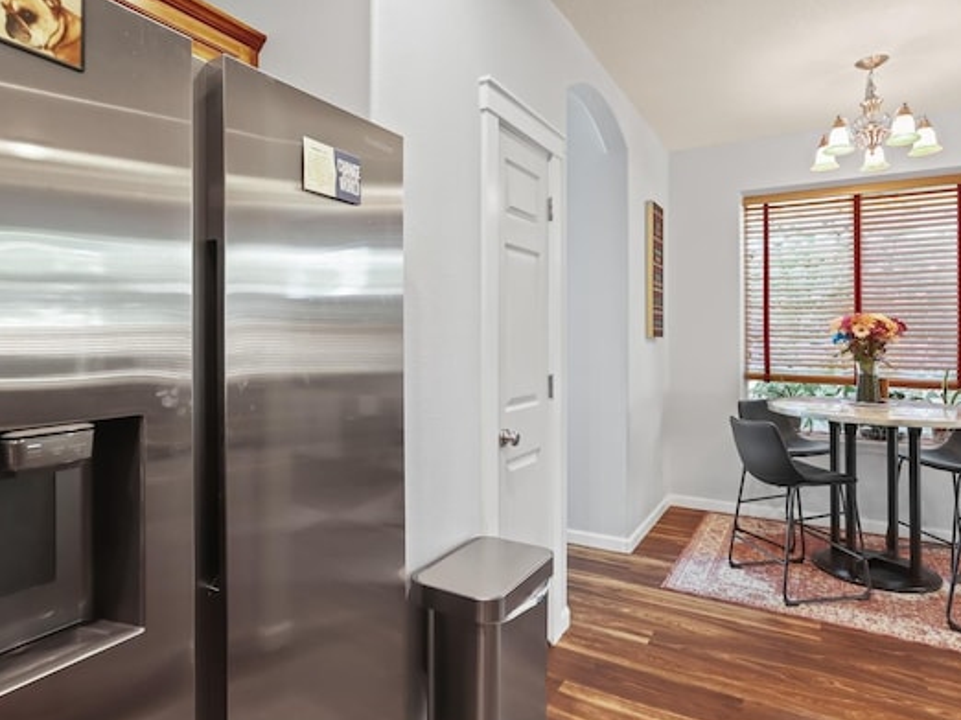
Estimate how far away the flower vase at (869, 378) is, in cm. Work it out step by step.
Edges: (868, 358), (868, 403)
Actual span ≈ 25.5 cm
Apparent span = 403 - 358 = 45 px
Focal length ≈ 590 px
Depth = focal length * actual span / apparent span = 590 * 25.5 / 45 = 334.3 cm
